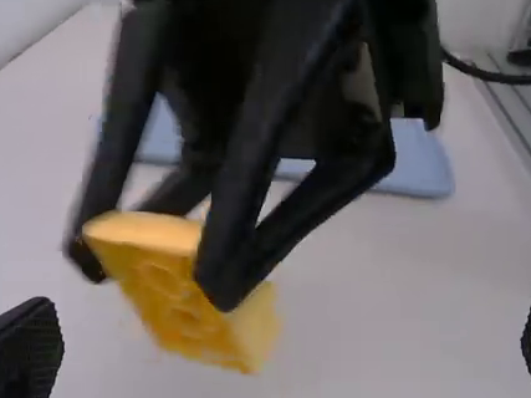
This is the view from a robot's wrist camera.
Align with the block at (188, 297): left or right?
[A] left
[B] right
[A]
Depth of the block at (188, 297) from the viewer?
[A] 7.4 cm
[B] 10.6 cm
[B]
